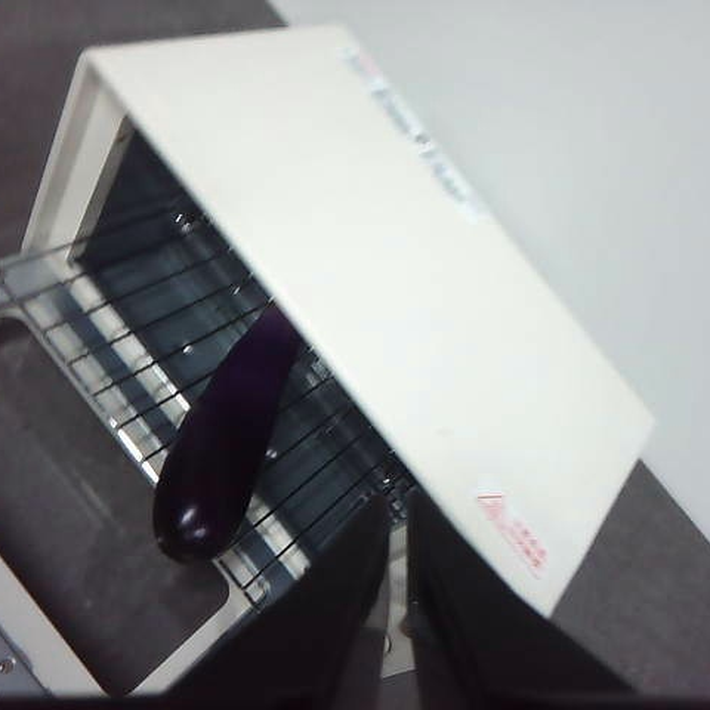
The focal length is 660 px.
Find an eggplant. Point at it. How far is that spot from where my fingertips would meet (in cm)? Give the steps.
Where the fingertips would meet: at (400, 513), depth ≈ 12.3 cm
Eggplant: at (213, 462), depth ≈ 36.4 cm
Forward = object depth − fingertip depth = 36.4 − 12.3 = 24.1 cm
Right of the fingertips ≈ -10.0 cm
Down from the fingertips ≈ 3.0 cm
Distance = √(forward² + right² + down²) = √(24.1² + (-10.0)² + 3.0²) = 26.3 cm
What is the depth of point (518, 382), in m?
0.395
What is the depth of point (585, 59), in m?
0.649
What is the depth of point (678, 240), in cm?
66.7
